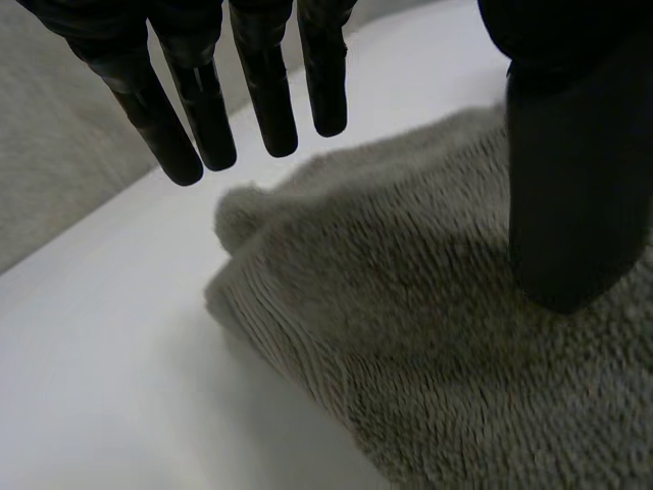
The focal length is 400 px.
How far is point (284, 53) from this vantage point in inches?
30.06

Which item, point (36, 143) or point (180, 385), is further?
point (36, 143)

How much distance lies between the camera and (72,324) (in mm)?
336

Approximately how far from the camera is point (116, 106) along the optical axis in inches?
23.02

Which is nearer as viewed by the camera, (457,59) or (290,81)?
(457,59)

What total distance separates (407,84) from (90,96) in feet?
1.451

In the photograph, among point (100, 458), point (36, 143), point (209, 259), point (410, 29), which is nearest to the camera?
point (100, 458)

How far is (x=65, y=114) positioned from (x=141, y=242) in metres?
0.271

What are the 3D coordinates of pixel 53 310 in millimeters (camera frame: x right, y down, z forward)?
(-255, 58, 370)

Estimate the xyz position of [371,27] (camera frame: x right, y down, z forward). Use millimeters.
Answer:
(96, -480, 862)

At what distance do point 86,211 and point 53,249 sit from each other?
0.276ft

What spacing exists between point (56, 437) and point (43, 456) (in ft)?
0.036

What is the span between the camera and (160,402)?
0.227 metres

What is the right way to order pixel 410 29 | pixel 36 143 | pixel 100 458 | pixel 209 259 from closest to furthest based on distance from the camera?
pixel 100 458 < pixel 209 259 < pixel 36 143 < pixel 410 29

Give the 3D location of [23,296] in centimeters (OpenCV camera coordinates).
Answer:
(-32.7, 5.2, 42.8)

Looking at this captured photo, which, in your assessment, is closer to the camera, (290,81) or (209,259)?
(209,259)

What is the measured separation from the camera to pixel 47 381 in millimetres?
284

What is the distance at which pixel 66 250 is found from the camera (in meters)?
0.492

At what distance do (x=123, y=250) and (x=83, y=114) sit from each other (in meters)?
0.268

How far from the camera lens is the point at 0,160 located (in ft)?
1.657

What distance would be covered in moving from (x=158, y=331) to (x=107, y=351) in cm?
4.1

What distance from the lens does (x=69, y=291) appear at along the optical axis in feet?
1.283

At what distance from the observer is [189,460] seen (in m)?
0.192
